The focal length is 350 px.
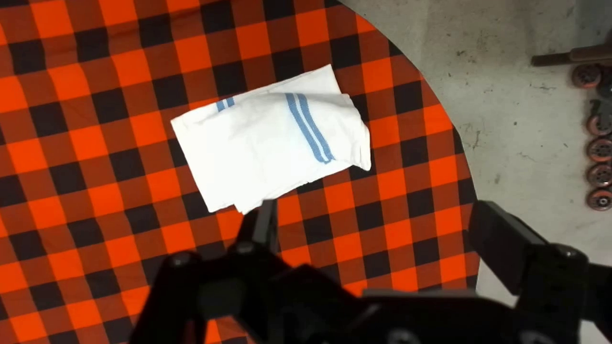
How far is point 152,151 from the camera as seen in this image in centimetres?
47.7

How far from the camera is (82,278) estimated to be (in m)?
0.51

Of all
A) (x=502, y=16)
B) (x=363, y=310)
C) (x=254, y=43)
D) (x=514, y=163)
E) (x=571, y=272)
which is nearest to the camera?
(x=363, y=310)

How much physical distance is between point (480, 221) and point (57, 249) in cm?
55.5

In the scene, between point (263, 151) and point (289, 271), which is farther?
point (263, 151)

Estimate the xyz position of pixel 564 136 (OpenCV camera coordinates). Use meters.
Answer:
(0.966, -0.134, 1.312)

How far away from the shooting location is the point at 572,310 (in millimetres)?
84

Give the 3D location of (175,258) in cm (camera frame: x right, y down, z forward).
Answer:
(-3.9, 2.6, 10.6)

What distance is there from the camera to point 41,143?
46.2cm

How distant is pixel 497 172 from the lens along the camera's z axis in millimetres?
1310

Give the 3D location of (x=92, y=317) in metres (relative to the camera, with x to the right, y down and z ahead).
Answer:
(-0.318, 0.216, 0.523)

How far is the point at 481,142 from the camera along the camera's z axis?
1.28m

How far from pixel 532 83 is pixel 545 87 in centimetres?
5.4

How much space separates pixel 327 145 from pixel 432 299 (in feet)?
1.31

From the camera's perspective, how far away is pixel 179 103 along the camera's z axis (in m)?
0.47

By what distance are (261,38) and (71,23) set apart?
9.17 inches

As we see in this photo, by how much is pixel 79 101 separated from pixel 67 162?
0.09 metres

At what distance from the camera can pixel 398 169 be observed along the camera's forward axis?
1.699ft

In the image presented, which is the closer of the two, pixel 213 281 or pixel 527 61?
pixel 213 281

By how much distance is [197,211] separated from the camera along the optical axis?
503 millimetres

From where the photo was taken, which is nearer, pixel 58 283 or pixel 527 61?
pixel 58 283

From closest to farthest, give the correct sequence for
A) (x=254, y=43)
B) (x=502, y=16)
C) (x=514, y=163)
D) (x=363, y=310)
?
(x=363, y=310) < (x=254, y=43) < (x=502, y=16) < (x=514, y=163)

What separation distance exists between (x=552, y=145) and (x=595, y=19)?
17.80 inches
